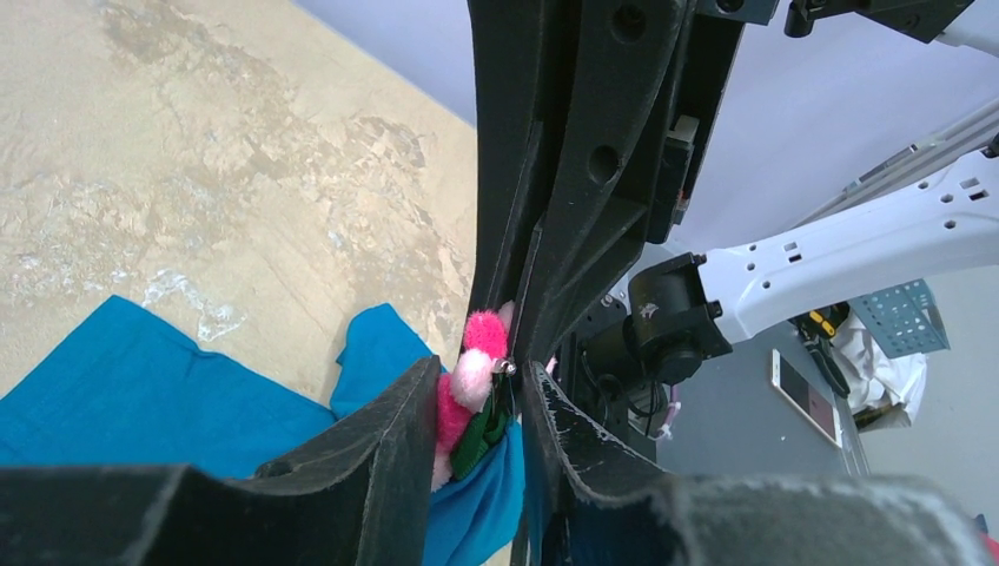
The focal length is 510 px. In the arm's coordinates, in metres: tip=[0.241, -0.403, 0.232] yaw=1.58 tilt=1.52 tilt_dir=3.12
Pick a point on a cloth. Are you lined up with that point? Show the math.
Cloth: at (126, 374)
Where the gripper would land, going straight down: (480, 369)
Error right in the picture ≈ -0.106 m
Error up in the picture ≈ 0.061 m
Picture right, in the arm's axes = (cos(yaw), sin(yaw)) = (cos(1.58), sin(1.58)) = (-0.009, 1.000)
Picture up, in the arm's axes = (-sin(yaw), cos(yaw)) = (-1.000, -0.009)
Move = error right * picture right + error up * picture up = -0.106 * (-0.009, 1.000) + 0.061 * (-1.000, -0.009) = (-0.060, -0.107) m
New position = tip + move = (0.241, -0.403) + (-0.060, -0.107) = (0.181, -0.510) m
Distance to move = sqrt((-0.060)^2 + (-0.107)^2) = 0.123 m
Lined up (within 0.02 m)? 0.123 >= 0.02, so no
